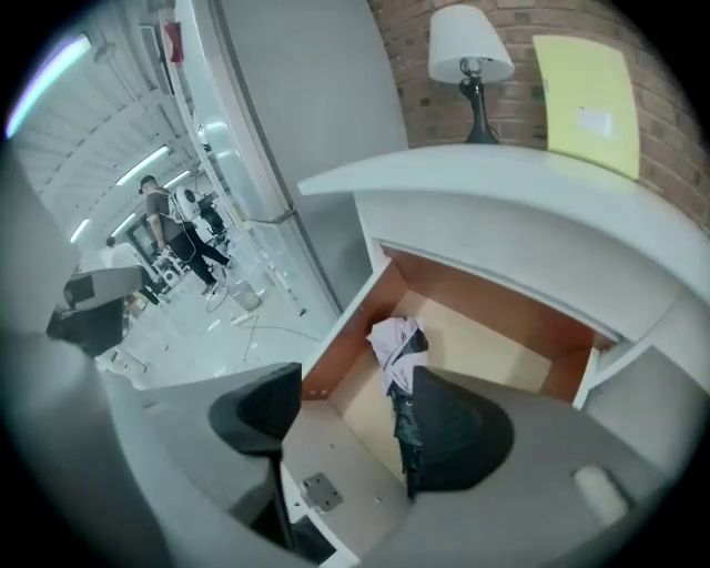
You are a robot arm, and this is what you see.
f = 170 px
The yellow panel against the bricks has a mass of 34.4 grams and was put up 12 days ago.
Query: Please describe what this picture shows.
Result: A gripper reaches over an open drawer holding some pale and dark cloth, with a lamp on top of the white furniture, a brick wall behind it, and a person in a bright workspace to the left.
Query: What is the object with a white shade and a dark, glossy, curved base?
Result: It is a table lamp.
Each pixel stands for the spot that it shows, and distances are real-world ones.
Query: Give an estimate of the distance between the point at (212, 334) and the point at (432, 351). A rough figure will do. Write numbers in words.
Result: One hundred seventy centimetres
Query: Determine the distance from the open wooden drawer located at (497, 346) to the point at (407, 253). A rough figure will do. Write numbers in words.
Result: Twenty centimetres
Query: Check: the point at (334, 378) nearer than 58 centimetres to camera? Reply YES or NO.
Result: YES
Query: Estimate how far from the lens the point at (443, 281) is. A rough figure will do. Write numbers in words.
Result: Twenty-two centimetres
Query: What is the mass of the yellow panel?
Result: The yellow panel has a mass of 34.4 grams.
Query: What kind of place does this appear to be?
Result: It appears to be a large indoor workspace with long ceiling lights and a shiny pale floor.
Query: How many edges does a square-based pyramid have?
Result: Eight edges
